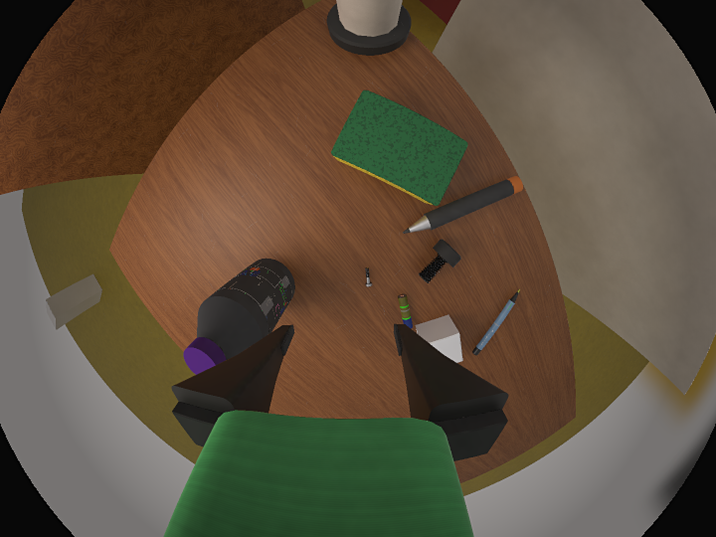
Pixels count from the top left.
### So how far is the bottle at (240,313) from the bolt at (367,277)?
Roughly 5.5 inches

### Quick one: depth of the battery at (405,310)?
Roughly 10.6 inches

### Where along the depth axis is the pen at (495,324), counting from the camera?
Roughly 10.9 inches

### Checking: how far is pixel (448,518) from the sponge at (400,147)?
Roughly 8.6 inches

